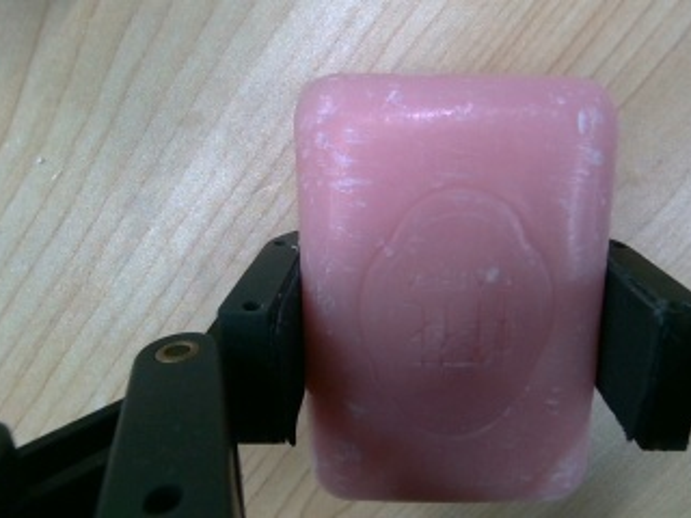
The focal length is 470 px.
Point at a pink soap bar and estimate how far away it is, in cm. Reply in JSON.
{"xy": [454, 167], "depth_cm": 6.3}
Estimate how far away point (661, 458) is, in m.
0.115
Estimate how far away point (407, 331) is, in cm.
6.8
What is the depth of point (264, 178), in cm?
10.1
